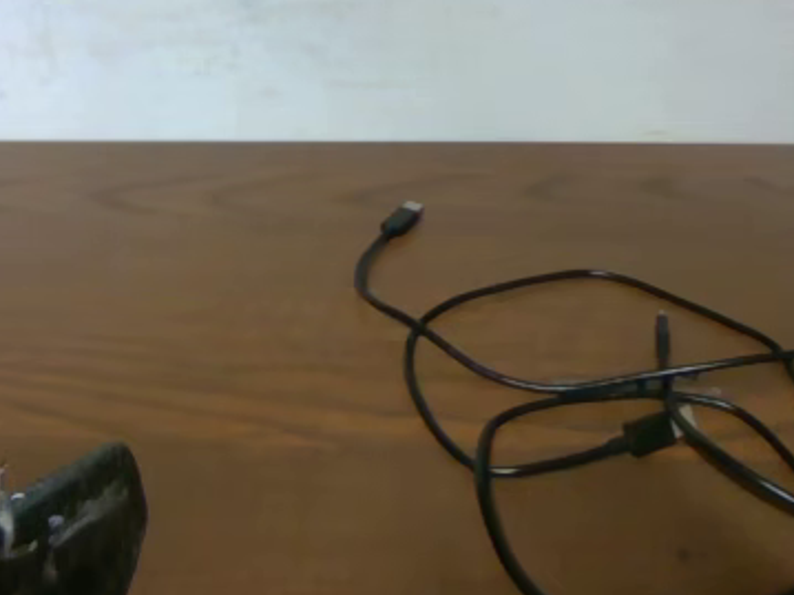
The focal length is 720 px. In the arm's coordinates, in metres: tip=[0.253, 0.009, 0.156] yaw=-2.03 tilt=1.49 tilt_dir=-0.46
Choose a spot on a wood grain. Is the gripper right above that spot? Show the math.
Wood grain: pixel (60, 297)
Spot straight below the gripper: below the picture
Gap right in the picture ≈ -0.265 m
Gap up in the picture ≈ 0.295 m
Picture right, in the arm's axes = (cos(yaw), sin(yaw)) = (cos(-2.03), sin(-2.03)) = (-0.443, -0.896)
Picture up, in the arm's axes = (-sin(yaw), cos(yaw)) = (0.896, -0.443)
Move = gap right × picture right + gap up × picture up = -0.265 × (-0.443, -0.896) + 0.295 × (0.896, -0.443) = (0.382, 0.107) m
Goal = tip + move = (0.253, 0.009) + (0.382, 0.107) = (0.635, 0.116) m
Distance to move = √(0.382² + 0.107²) = 0.397 m
Lined up (within 0.02 m)? 0.397 ≥ 0.02, so no
